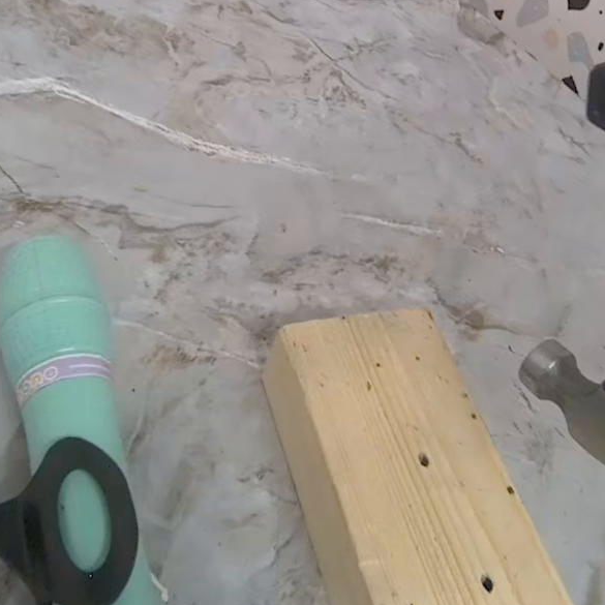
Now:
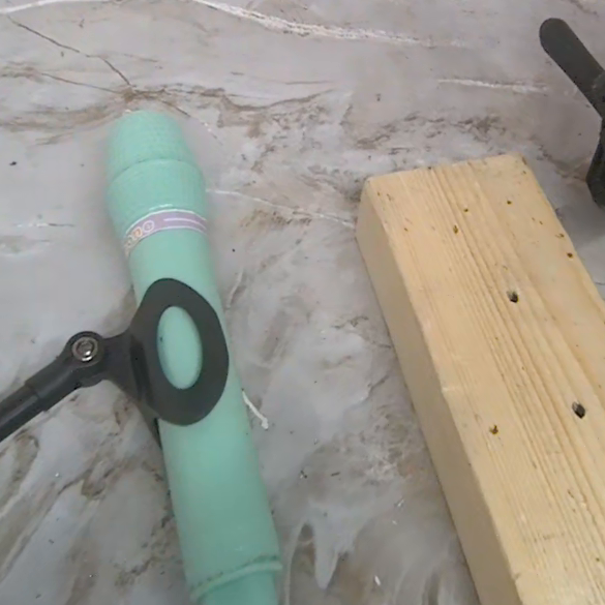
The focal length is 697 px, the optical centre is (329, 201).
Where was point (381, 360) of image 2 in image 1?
[286, 518]
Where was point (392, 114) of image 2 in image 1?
[297, 247]
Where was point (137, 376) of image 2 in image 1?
[31, 553]
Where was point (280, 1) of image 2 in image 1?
[186, 116]
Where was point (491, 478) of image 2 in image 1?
out of view
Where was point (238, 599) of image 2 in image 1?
out of view
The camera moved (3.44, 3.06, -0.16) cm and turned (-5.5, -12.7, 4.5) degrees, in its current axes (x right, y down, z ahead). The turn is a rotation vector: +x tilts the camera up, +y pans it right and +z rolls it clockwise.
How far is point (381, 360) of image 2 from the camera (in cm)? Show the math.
In image 1: (286, 518)
Lens distortion: small, but non-square pixels can throw off triangulation
Depth by eye ≈ 30.2 cm
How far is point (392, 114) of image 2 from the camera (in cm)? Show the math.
In image 1: (297, 247)
Lens distortion: small
With the camera's turn undone = (297, 247) rotated by (5.5, 12.7, -4.5) degrees = (454, 176)
Shift in x = 454 - 392 = 62 px
Pixels from centre = 454 - 329 = 125 px
Depth = (focal length · move right - pixels from centre · move ahead) / shift = (697 · 3.44 - 125 · (-0.16)) / 62 = (2397.68 - (-20)) / 62 = 2417.68 / 62 = 39.0 cm
